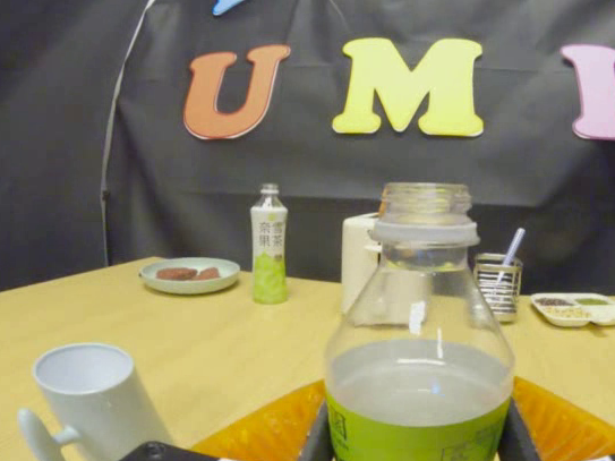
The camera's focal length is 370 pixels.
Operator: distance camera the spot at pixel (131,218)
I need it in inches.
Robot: The camera is 41.0 inches from the spot at pixel (131,218).
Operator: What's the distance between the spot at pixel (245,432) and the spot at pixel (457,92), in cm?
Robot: Approximately 85.3 centimetres.
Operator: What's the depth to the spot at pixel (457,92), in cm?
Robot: 73.8 centimetres, roughly.
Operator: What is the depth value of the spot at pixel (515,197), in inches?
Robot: 26.9 inches.
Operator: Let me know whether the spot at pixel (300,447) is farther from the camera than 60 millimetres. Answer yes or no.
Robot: yes
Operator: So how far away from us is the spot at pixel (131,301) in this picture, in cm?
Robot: I'd say 56.9 centimetres.
